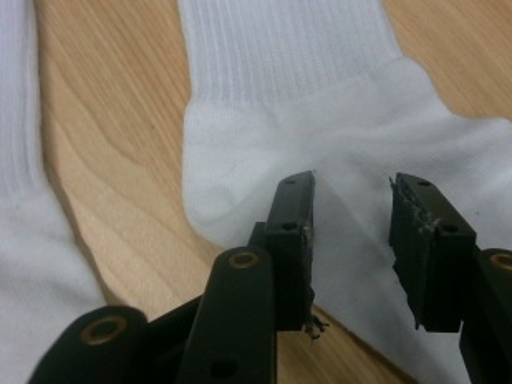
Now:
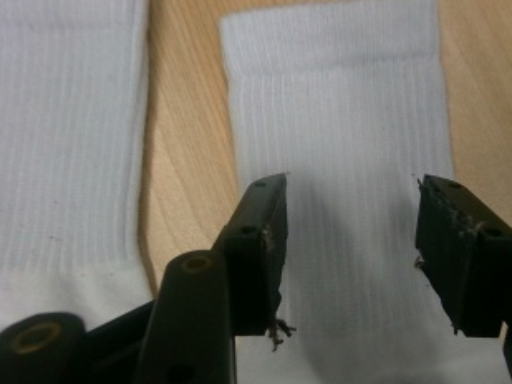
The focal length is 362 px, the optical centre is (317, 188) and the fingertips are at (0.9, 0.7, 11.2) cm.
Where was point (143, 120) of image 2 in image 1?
[35, 51]
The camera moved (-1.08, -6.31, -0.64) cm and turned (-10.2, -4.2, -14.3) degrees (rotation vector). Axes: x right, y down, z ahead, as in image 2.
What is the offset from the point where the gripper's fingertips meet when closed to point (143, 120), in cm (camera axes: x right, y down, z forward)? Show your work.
Same point in image 1: (35, 51)
Lens distortion: small
With the camera's turn undone = (35, 51) rotated by (10.2, 4.2, 14.3) degrees = (101, -87)
Parallax in y = -87 - 120 = -207 px
Pixels from centre = -87 - 188 = -275 px
Depth = (focal length · move down - pixels from centre · move ahead) / parallax = (362 · (-6.31) - (-275) · (-0.64)) / (-207) = (-2284.22 - 176) / (-207) = -2460.22 / (-207) = 11.9 cm
Right of the camera = (x - centre x) · depth / focal length = (143 - 317) · 11.9 / 362 = -5.7 cm
Down from the camera = (y - centre y) · depth / focal length = (120 - 188) · 11.9 / 362 = -2.2 cm
From the fingertips = (right, down, depth) - fingertips = (-5.7, -2.2, 11.9) - (0.9, 0.7, 11.2) = (-6.6, -2.9, 0.7) cm
Between the fingers? no
